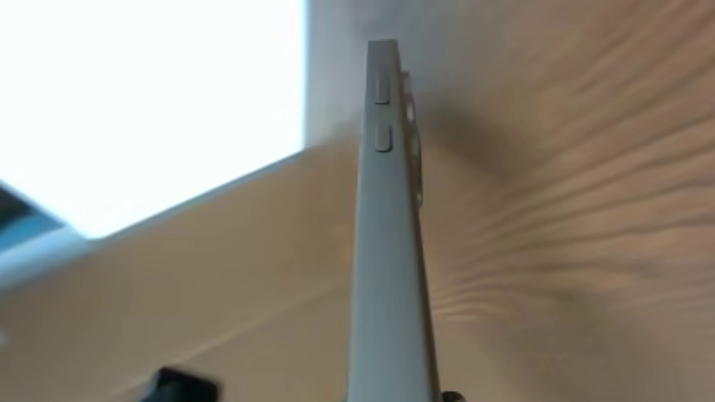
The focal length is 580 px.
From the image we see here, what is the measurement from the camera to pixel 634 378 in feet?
0.98

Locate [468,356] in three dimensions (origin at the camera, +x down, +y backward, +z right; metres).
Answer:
(0.160, -0.577, 0.114)

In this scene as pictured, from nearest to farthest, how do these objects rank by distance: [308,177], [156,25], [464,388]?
[156,25] → [464,388] → [308,177]

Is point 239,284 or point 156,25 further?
point 239,284

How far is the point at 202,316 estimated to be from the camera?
0.88 metres

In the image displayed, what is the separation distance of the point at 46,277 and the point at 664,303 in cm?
84.2

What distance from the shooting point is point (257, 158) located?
2.955ft

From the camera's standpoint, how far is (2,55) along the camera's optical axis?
480 mm

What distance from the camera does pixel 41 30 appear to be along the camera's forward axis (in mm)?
469

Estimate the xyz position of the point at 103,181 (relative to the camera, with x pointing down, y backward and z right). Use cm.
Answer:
(-2.4, -75.7, -32.6)

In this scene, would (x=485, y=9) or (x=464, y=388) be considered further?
(x=464, y=388)

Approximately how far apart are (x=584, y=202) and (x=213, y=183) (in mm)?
720

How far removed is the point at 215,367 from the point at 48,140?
40.7 centimetres

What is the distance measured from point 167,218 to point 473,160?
651 millimetres

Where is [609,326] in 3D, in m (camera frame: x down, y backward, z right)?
(0.068, -0.302, 0.137)

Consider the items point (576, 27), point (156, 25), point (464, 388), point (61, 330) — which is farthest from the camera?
point (61, 330)

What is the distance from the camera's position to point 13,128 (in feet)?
1.89

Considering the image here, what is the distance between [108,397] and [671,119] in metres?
0.84

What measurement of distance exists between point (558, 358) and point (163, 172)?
0.60m

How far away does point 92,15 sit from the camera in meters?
0.47

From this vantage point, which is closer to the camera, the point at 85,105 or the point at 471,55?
the point at 471,55

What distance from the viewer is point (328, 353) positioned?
0.88 meters

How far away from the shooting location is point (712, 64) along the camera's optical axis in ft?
0.59
